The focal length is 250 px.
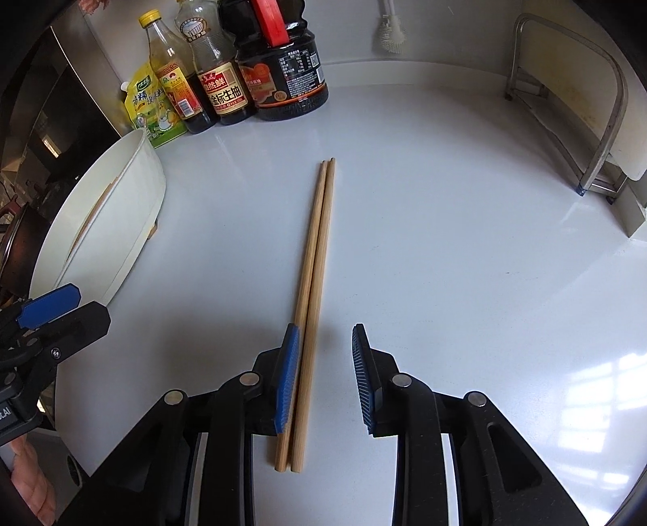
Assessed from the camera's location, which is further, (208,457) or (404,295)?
(404,295)

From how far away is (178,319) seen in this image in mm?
167

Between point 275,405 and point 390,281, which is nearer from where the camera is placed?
point 275,405

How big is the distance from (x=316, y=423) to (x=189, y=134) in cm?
44.7

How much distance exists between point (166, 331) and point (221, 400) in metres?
0.136

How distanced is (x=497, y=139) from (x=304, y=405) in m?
0.303

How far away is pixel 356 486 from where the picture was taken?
0.324 ft

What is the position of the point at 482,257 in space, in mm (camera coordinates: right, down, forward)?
(106, -12, 142)

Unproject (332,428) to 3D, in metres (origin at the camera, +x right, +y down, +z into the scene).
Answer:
(0.004, 0.083, 0.117)

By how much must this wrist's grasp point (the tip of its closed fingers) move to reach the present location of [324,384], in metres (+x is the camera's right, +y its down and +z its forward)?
(-0.001, 0.024, 0.000)

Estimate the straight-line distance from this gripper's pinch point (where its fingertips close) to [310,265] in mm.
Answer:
54

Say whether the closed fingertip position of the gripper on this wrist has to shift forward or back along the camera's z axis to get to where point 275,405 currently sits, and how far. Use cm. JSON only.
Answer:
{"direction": "back", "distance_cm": 5.8}

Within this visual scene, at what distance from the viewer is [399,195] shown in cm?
17.7

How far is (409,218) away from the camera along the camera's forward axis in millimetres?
166

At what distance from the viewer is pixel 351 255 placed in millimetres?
162

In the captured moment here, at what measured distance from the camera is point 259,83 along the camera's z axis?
0.217 m

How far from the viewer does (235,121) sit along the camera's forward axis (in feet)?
0.958

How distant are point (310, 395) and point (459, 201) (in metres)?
0.170

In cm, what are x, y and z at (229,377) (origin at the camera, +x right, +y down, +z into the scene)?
(-6.1, 6.5, 14.1)

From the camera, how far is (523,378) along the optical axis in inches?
4.07

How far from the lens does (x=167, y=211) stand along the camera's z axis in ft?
0.770

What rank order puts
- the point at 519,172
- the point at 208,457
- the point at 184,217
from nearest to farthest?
the point at 208,457, the point at 519,172, the point at 184,217

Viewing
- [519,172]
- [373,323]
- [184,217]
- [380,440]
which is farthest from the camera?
[184,217]

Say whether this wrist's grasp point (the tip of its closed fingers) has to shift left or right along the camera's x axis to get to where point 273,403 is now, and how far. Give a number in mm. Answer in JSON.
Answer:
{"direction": "left", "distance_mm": 17}

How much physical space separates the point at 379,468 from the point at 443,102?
374 millimetres

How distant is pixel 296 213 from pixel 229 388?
145 mm
